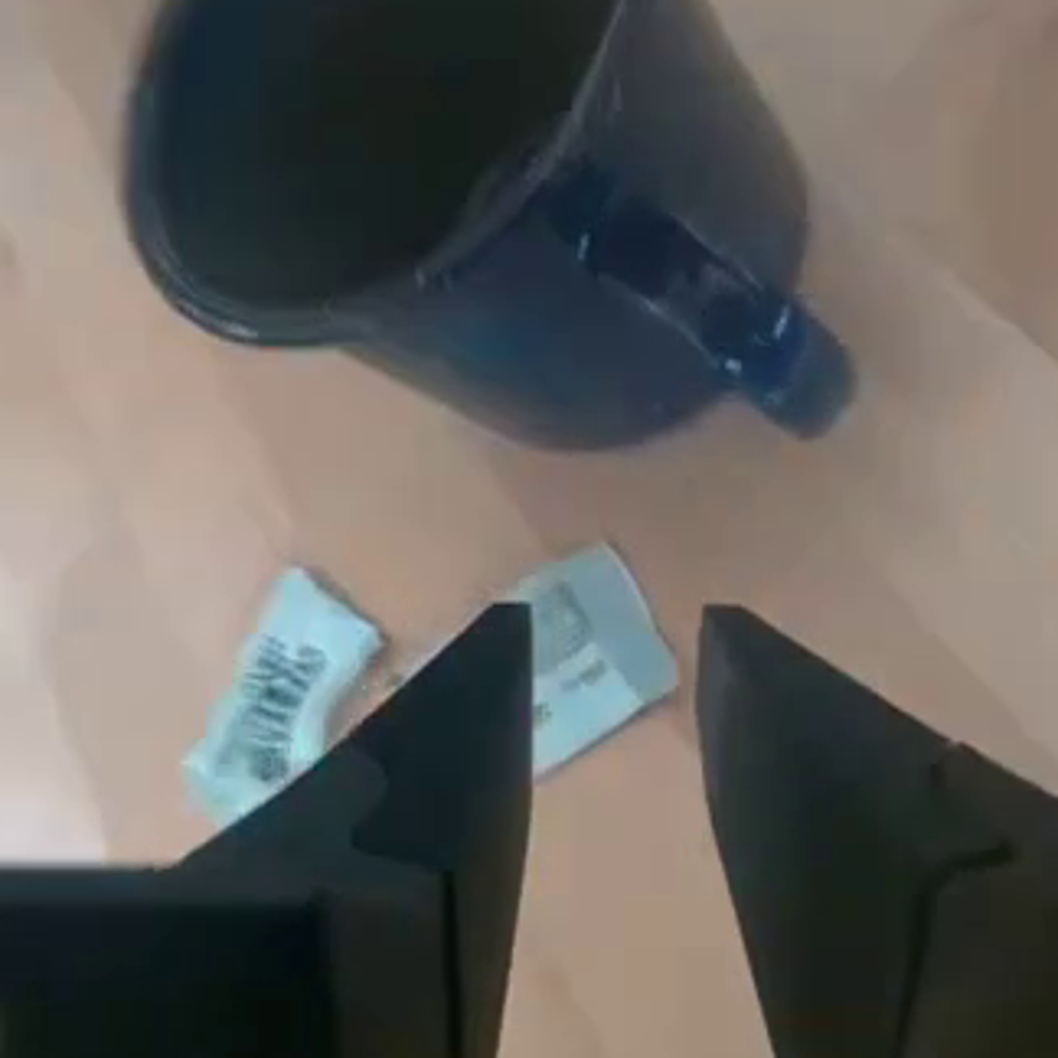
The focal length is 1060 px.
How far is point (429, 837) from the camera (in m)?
0.059
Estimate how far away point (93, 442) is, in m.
0.319
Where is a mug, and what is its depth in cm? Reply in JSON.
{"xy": [573, 266], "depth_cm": 14.9}
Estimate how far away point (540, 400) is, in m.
0.191
